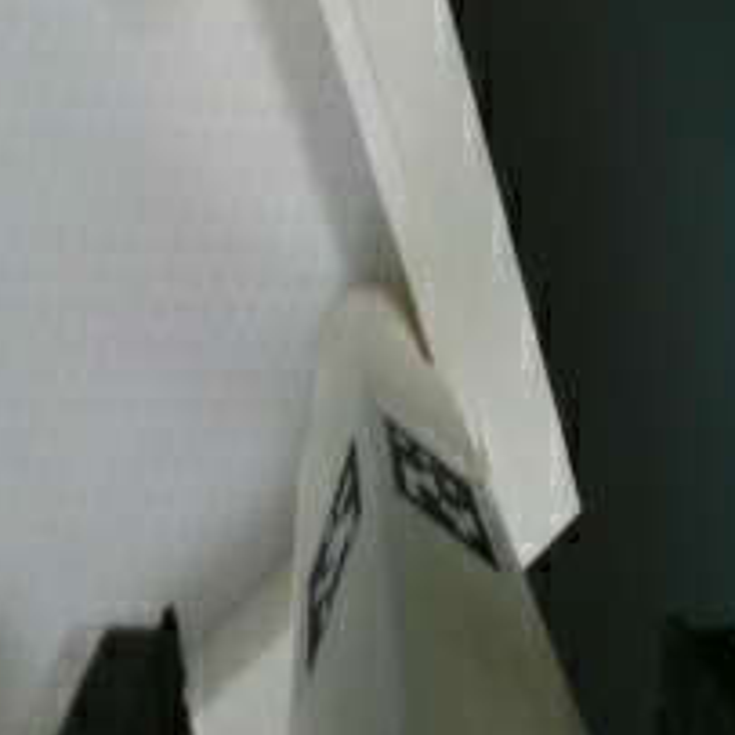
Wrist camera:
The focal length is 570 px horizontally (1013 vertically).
Find the leg. Give the pixel, then the depth in centimetres. (425, 508), 9.4 centimetres
What's the straight distance from the point at (715, 599) over to the point at (139, 121)? 21.9 centimetres.
How far is the point at (418, 675) from me, looking through this camera? 6.4 centimetres.
